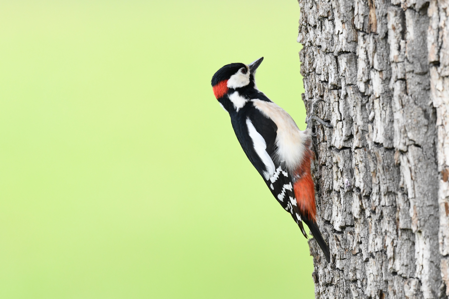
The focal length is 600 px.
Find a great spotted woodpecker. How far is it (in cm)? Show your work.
Position in the image: (270, 143)
Endpoints: (227, 64), (328, 262)
Apparent span = √((328 - 227)² + (262 - 64)²) = 222 px
Actual span ≈ 20.5 cm
Depth = focal length · actual span / apparent span = 600 · 20.5 / 222 = 55.4 cm
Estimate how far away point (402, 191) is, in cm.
41.1
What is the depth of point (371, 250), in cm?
43.2
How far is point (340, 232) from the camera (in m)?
0.461
